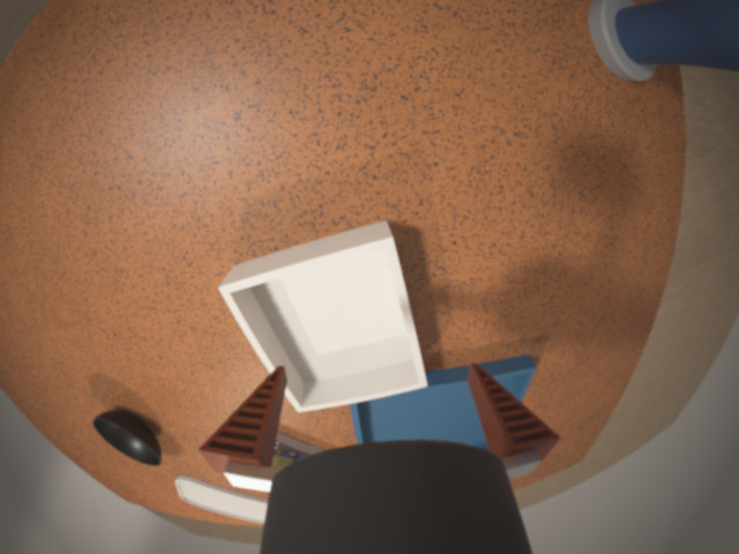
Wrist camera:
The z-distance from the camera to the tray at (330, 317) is two hundred sixty-five millimetres.
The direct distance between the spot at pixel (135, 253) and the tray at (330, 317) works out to two hundred two millimetres.
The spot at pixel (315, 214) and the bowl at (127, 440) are five hundred fifty-two millimetres apart.
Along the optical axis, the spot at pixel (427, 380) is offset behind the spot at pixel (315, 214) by seventy-eight millimetres.
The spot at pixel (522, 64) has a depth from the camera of one hundred sixty-nine millimetres.
